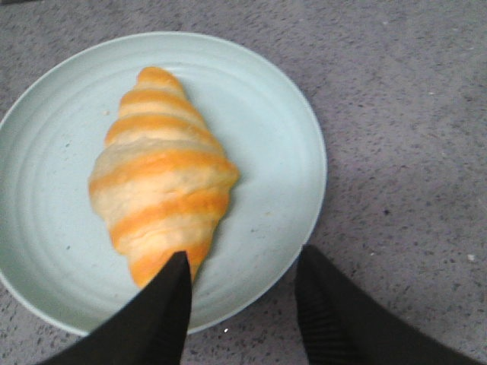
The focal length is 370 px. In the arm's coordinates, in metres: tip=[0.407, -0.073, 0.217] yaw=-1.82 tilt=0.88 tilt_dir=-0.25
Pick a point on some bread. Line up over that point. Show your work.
Bread: at (161, 190)
Where the gripper would land: (248, 327)
Gap right in the image ≈ -0.044 m
Gap up in the image ≈ 0.060 m
Image right, in the arm's axes = (cos(yaw), sin(yaw)) = (cos(-1.82), sin(-1.82)) = (-0.247, -0.969)
Image up, in the arm's axes = (-sin(yaw), cos(yaw)) = (0.969, -0.247)
Move = gap right × image right + gap up × image up = -0.044 × (-0.247, -0.969) + 0.060 × (0.969, -0.247) = (0.069, 0.028) m
New position = tip + move = (0.407, -0.073) + (0.069, 0.028) = (0.476, -0.045) m
Length of the move = √(0.069² + 0.028²) = 0.074 m
Lined up before the move (within 0.02 m)? 0.074 ≥ 0.02, so no
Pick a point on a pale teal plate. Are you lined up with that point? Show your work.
Pale teal plate: at (265, 114)
Where the gripper would land: (248, 327)
Gap right in the image ≈ 0.016 m
Gap up in the image ≈ 0.138 m
Image right, in the arm's axes = (cos(yaw), sin(yaw)) = (cos(-1.82), sin(-1.82)) = (-0.247, -0.969)
Image up, in the arm's axes = (-sin(yaw), cos(yaw)) = (0.969, -0.247)
Move = gap right × image right + gap up × image up = 0.016 × (-0.247, -0.969) + 0.138 × (0.969, -0.247) = (0.130, -0.050) m
New position = tip + move = (0.407, -0.073) + (0.130, -0.050) = (0.537, -0.123) m
Length of the move = √(0.130² + (-0.050)²) = 0.139 m
Lined up (within 0.02 m)? 0.139 ≥ 0.02, so no
